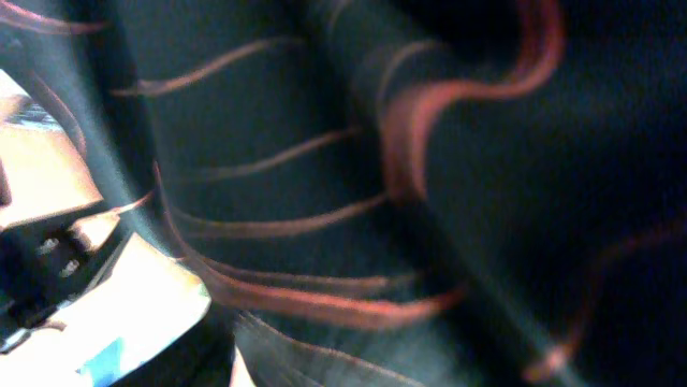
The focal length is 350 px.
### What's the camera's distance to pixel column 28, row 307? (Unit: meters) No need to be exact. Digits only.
0.23

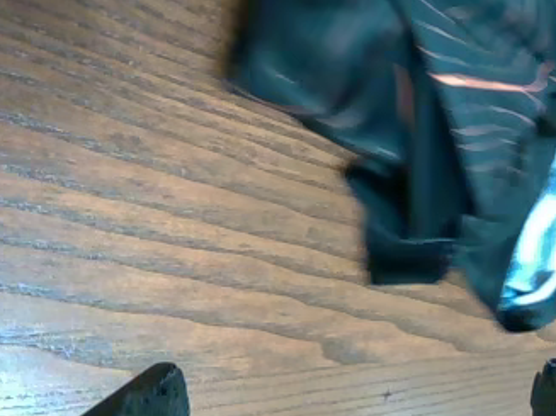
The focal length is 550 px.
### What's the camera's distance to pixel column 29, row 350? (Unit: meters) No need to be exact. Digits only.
0.18

